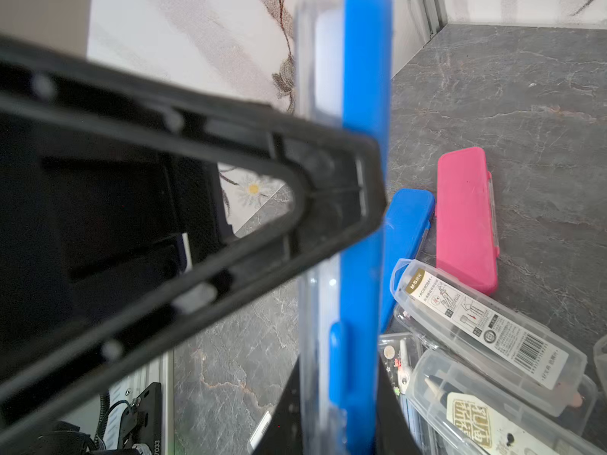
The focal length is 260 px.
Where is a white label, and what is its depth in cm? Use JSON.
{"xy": [539, 358], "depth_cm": 16.2}
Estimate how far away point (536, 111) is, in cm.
30.0
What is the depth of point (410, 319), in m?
0.23
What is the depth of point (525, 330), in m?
0.17
